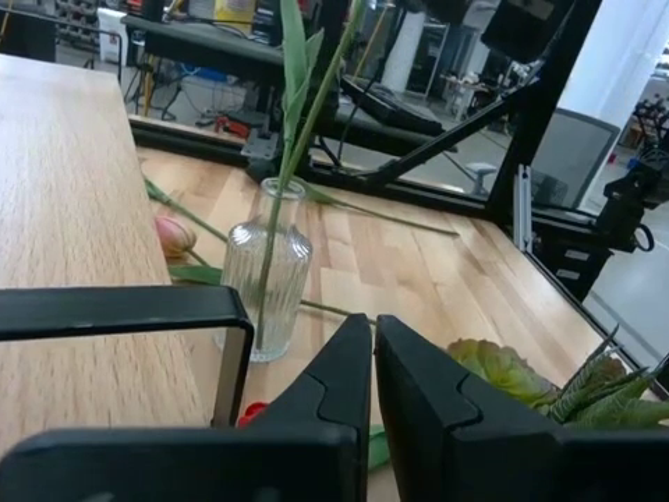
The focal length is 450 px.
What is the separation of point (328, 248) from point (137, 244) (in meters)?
0.422

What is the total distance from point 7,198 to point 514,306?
21.35 inches

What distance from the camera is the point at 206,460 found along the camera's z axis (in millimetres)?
35

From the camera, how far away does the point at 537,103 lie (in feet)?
2.370

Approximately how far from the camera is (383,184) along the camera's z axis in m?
0.816

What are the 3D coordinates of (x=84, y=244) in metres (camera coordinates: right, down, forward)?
(-0.076, -0.002, 0.137)

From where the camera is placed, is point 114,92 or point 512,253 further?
point 512,253

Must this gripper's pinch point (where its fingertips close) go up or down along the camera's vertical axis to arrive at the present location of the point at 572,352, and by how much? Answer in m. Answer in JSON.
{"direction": "down", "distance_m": 0.094}

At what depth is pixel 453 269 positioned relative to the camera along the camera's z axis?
612mm

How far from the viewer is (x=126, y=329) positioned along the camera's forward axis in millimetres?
72

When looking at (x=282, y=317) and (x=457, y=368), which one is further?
(x=282, y=317)

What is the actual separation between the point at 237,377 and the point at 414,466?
1.39 inches

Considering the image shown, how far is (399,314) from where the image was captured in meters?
0.464

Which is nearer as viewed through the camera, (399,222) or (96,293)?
(96,293)

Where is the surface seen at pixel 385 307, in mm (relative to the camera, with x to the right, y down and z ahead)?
(53, 59, 468)

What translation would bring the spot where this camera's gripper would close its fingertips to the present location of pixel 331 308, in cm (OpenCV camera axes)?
(-1.3, 3.6, 32.9)

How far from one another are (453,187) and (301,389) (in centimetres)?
84.3

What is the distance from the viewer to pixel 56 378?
0.094 meters

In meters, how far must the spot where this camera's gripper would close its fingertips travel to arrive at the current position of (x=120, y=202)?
0.111

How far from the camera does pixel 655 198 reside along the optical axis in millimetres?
785

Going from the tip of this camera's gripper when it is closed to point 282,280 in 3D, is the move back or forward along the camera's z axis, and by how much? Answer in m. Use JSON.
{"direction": "forward", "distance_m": 0.214}

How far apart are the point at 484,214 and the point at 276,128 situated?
0.413 m

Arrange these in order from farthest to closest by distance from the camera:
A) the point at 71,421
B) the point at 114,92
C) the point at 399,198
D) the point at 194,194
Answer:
the point at 399,198 → the point at 194,194 → the point at 114,92 → the point at 71,421

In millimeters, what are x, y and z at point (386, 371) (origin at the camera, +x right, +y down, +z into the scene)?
(10, 24, 88)

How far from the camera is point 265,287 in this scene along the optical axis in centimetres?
33.0

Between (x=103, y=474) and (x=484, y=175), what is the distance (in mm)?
890

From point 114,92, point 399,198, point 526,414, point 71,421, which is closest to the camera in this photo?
point 526,414
